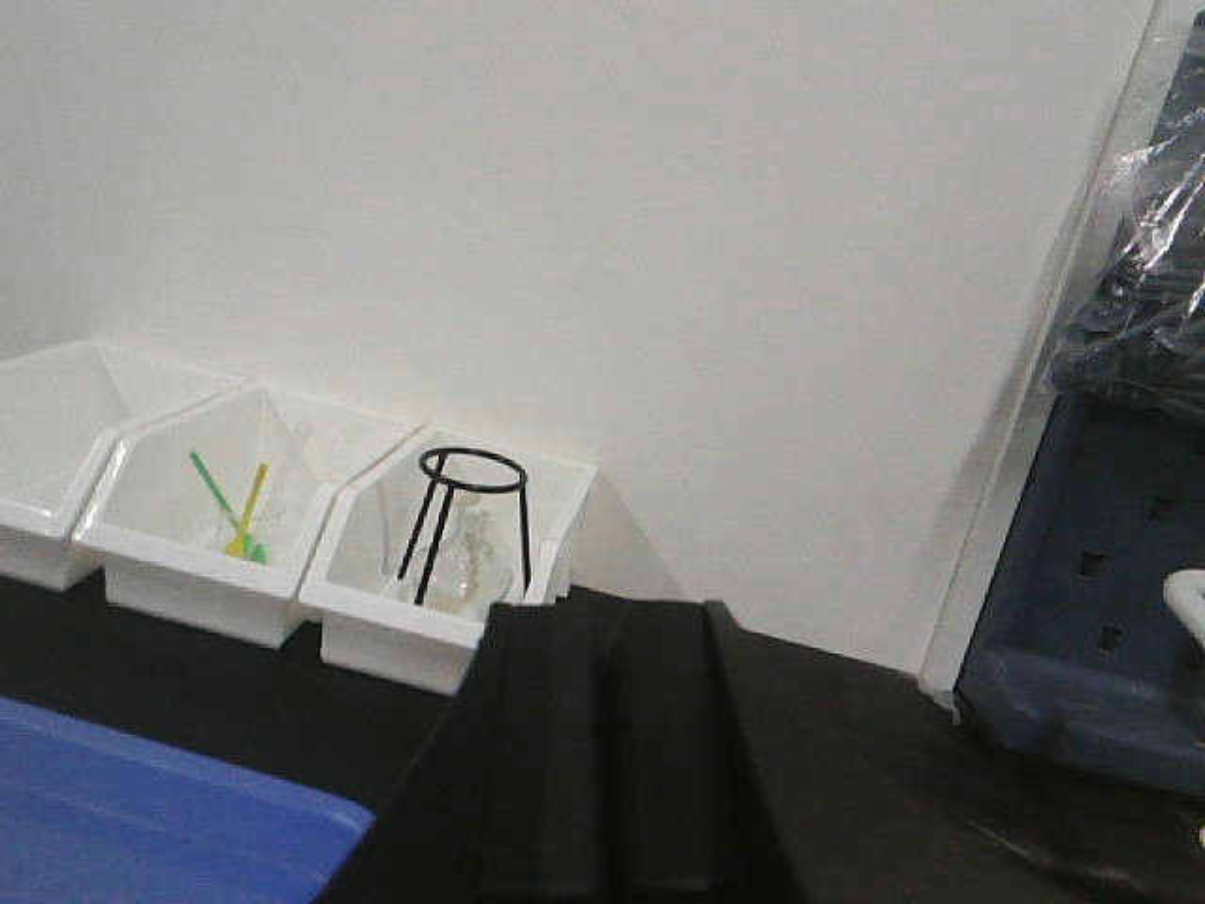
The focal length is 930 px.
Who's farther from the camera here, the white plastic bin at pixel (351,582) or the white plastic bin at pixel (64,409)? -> Between the white plastic bin at pixel (351,582) and the white plastic bin at pixel (64,409), the object deeper in the scene is the white plastic bin at pixel (64,409).
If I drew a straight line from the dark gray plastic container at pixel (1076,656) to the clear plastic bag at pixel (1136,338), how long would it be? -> From the dark gray plastic container at pixel (1076,656) to the clear plastic bag at pixel (1136,338) it is 27.9 cm.
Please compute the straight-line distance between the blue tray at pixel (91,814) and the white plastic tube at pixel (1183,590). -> Measured in 3D, the distance from the blue tray at pixel (91,814) to the white plastic tube at pixel (1183,590) is 62.8 cm.
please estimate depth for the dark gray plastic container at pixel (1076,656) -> The dark gray plastic container at pixel (1076,656) appears at a camera distance of 75.7 cm.
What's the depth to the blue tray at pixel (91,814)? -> In this image, the depth of the blue tray at pixel (91,814) is roughly 47.2 cm.
